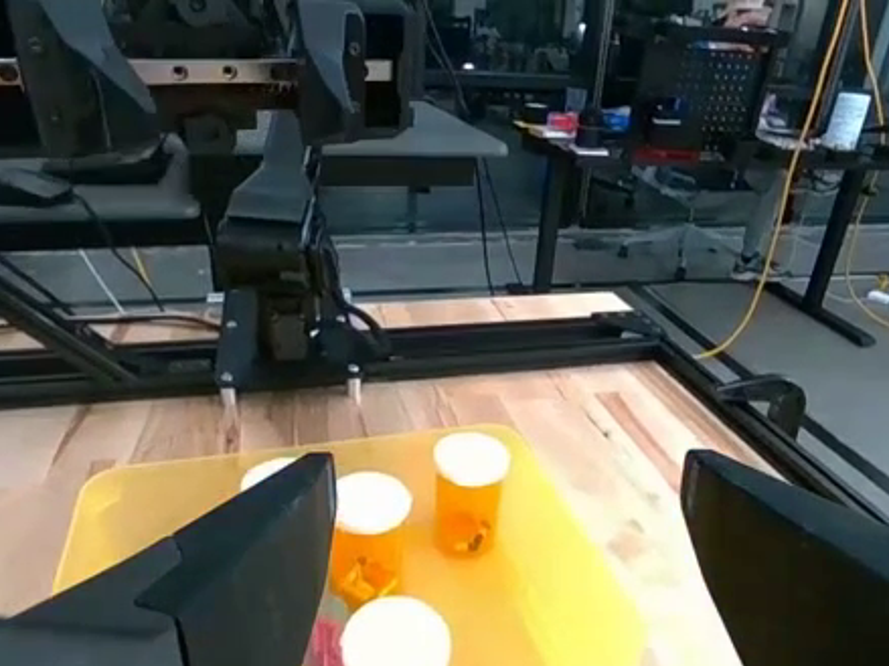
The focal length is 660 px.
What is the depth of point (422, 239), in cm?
345.4
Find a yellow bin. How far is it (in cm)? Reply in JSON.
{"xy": [533, 606], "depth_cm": 36.8}
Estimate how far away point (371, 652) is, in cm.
26.0
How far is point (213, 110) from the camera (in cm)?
25.3
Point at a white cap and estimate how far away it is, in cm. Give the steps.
Pixel: (393, 634)
Endpoints: (341, 647), (450, 647)
Size in pixels = 450 − 341 = 109 px
Real size ≈ 4.4 cm
Depth = focal length × real size / size in pixels = 660 × 4.4 / 109 = 26.6 cm
